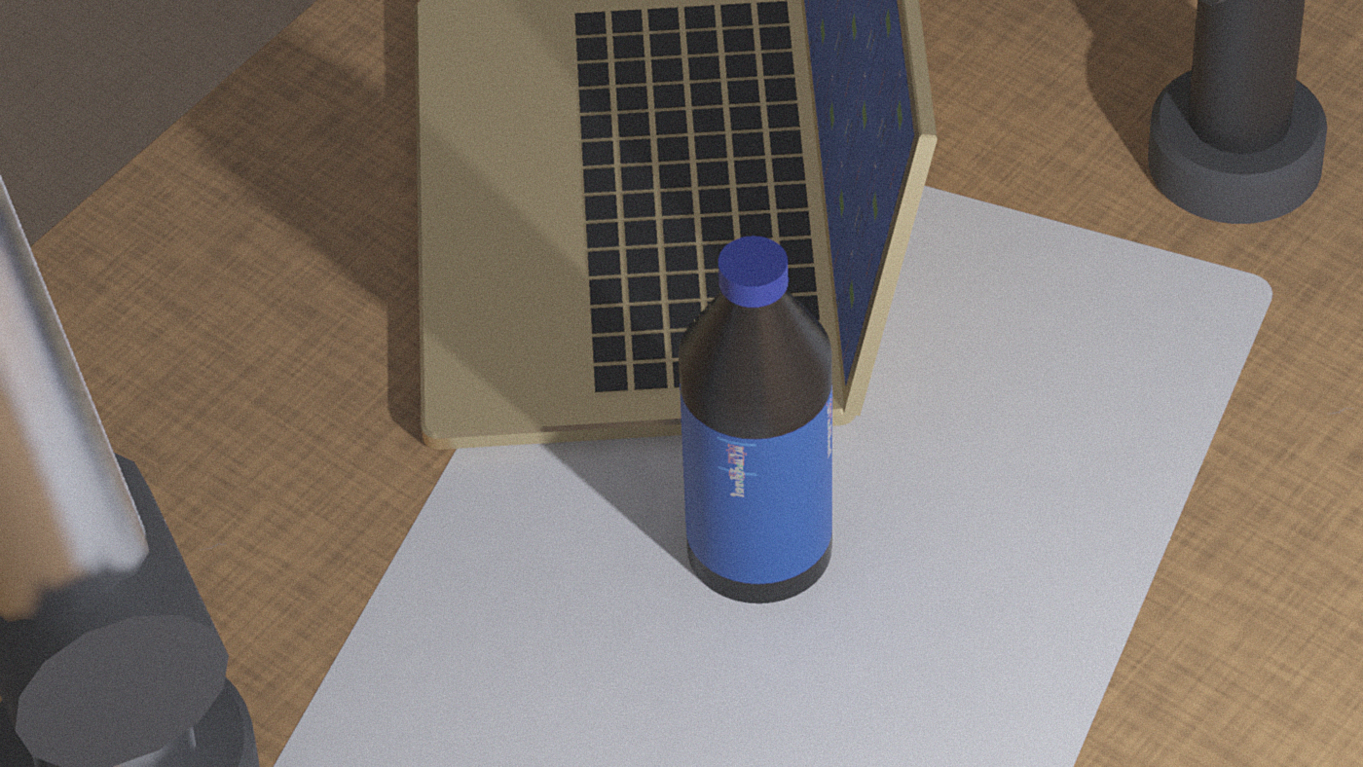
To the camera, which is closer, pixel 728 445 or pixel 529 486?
pixel 728 445

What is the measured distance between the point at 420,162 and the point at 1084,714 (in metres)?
0.467

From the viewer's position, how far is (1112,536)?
1959 millimetres

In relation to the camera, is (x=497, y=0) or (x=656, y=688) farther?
(x=497, y=0)

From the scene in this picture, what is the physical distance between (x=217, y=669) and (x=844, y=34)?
497mm

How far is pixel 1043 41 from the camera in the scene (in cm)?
218.0

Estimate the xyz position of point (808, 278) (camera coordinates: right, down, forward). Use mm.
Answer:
(62, -51, 2055)

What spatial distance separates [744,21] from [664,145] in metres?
0.098

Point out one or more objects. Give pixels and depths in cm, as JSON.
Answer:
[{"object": "bottle", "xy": [756, 432], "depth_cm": 184.8}]

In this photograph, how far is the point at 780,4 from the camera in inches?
86.01

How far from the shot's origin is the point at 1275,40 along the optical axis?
6.619 ft

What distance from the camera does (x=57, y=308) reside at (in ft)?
6.807

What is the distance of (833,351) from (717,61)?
20.8cm

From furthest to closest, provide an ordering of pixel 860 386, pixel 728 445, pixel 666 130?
1. pixel 666 130
2. pixel 860 386
3. pixel 728 445

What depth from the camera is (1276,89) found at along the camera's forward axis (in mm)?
2045

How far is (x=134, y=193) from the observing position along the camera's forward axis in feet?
6.975

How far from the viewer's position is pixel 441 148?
2124mm

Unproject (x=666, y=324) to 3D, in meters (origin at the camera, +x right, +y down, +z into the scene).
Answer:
(-0.007, -0.029, 2.039)
